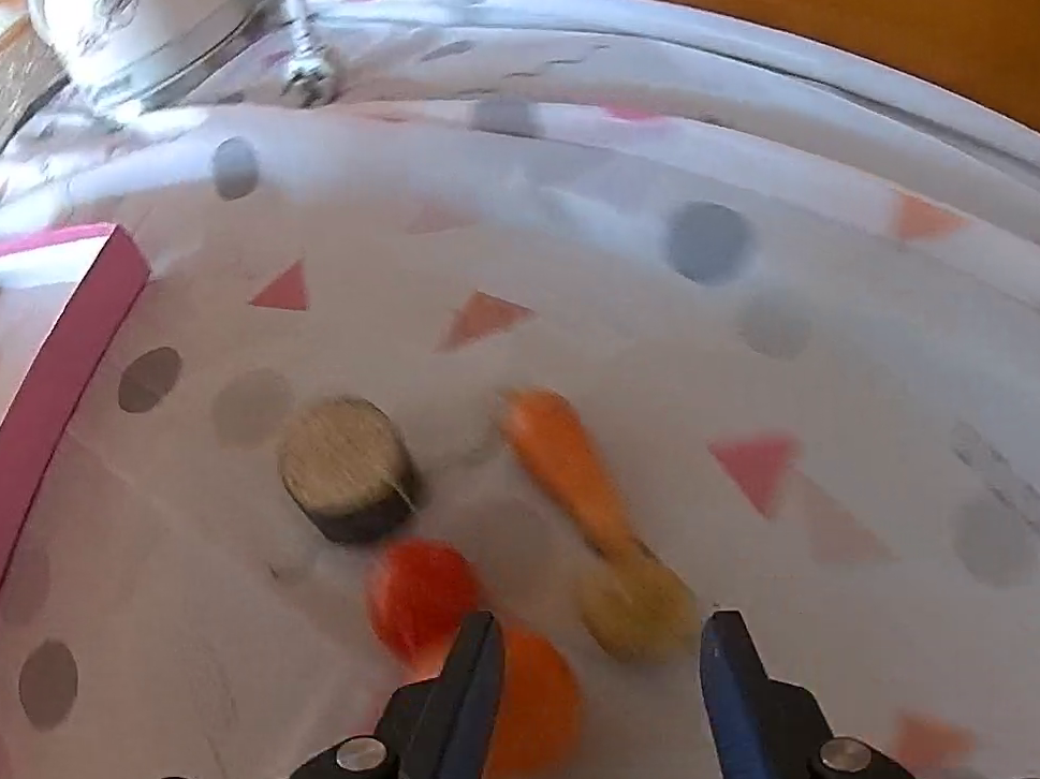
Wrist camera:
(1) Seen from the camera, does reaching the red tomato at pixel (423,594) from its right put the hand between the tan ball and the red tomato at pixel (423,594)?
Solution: Yes
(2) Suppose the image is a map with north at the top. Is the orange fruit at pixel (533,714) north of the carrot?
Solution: No
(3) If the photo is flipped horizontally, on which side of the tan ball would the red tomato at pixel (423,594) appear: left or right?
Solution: Right
